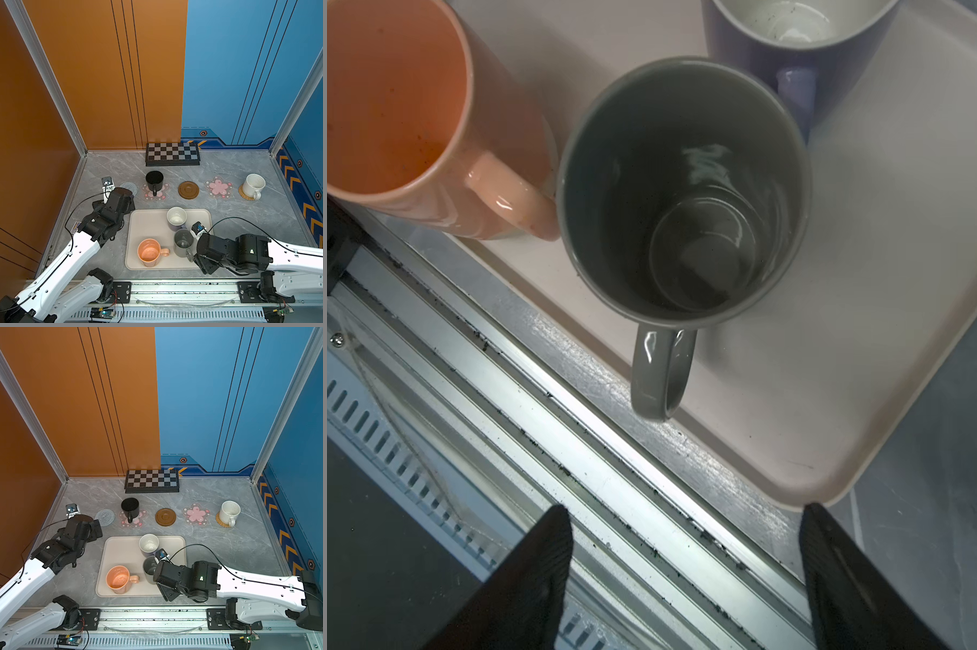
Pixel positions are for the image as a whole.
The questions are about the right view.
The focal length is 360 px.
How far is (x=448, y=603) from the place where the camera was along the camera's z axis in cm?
26.4

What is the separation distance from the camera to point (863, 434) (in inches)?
7.96

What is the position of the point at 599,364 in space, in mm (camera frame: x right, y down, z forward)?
(-32, 24, 240)

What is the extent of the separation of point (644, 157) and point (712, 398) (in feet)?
0.44

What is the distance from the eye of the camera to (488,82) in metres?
0.16

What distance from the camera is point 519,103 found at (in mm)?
188

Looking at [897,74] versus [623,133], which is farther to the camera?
[897,74]

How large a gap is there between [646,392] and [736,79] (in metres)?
0.10

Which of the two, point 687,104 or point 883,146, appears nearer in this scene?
point 687,104

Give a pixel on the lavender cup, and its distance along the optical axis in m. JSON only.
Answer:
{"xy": [796, 58], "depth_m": 0.133}

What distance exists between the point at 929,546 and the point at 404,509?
33.6 centimetres

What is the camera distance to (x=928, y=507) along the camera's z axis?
0.655 feet

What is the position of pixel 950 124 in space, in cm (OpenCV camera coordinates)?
(17.1, -10.7, 19.0)

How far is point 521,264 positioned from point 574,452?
120mm

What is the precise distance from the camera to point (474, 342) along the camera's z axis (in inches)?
10.52

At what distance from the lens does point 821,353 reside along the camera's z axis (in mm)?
208

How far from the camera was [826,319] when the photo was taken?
8.16 inches

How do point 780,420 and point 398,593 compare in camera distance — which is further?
point 398,593
